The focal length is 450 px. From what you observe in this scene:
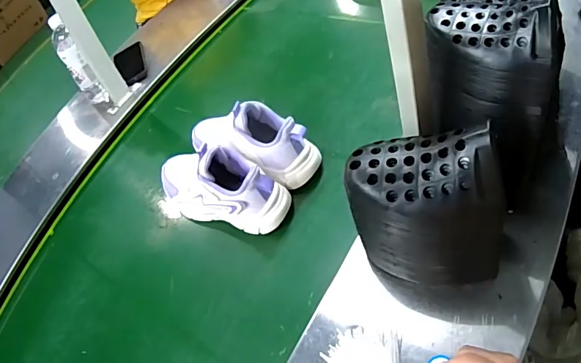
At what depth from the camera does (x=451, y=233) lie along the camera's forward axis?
40.8 cm

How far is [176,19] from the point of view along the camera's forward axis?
113.7 centimetres

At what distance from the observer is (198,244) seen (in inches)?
25.62

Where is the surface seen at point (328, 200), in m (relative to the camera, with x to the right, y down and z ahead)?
(0.053, 0.026, 0.620)

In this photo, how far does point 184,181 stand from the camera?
0.655m

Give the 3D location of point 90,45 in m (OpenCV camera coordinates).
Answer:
(-0.411, -0.270, 0.813)

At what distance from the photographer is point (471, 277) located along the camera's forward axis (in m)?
0.457

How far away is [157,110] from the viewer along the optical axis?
0.880 metres

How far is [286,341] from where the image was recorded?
51.8cm

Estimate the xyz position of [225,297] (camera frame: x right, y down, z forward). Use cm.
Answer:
(-9.0, 15.4, 58.6)

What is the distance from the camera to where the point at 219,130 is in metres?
0.671

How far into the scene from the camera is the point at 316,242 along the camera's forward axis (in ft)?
1.898
